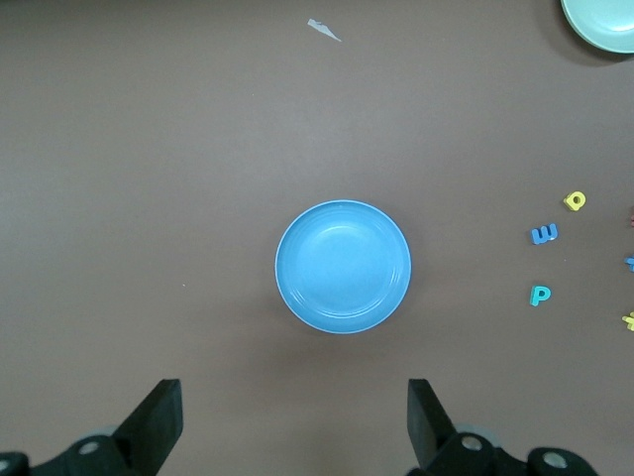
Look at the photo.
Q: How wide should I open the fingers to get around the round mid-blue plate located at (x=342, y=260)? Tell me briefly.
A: Around 7.7 in across.
